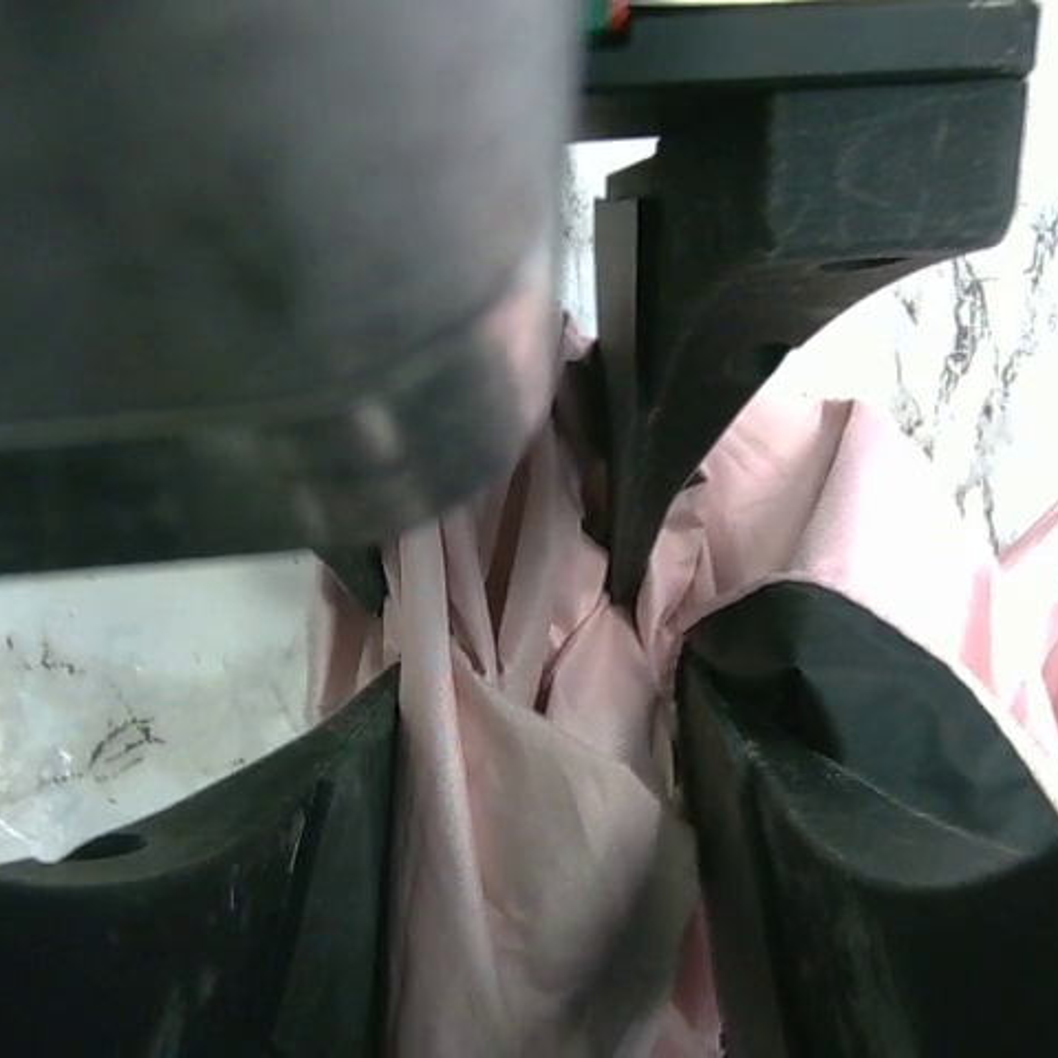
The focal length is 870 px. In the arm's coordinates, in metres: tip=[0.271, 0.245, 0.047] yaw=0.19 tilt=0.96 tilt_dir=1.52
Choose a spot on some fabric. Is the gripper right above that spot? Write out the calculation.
Fabric: at (549, 924)
Going straight down, the gripper lands at: (548, 647)
Offset right in the picture ≈ -0.011 m
Offset up in the picture ≈ -0.032 m
Picture right, in the arm's axes = (cos(yaw), sin(yaw)) = (cos(0.19), sin(0.19)) = (0.982, 0.189)
Picture up, in the arm's axes = (-sin(yaw), cos(yaw)) = (-0.189, 0.982)
Move = offset right × picture right + offset up × picture up = -0.011 × (0.982, 0.189) + (-0.032) × (-0.189, 0.982) = (-0.005, -0.034) m
Goal = tip + move = (0.271, 0.245) + (-0.005, -0.034) = (0.266, 0.211) m
Length of the move = √((-0.005)² + (-0.034)²) = 0.034 m
Lined up (within 0.02 m)? 0.034 ≥ 0.02, so no
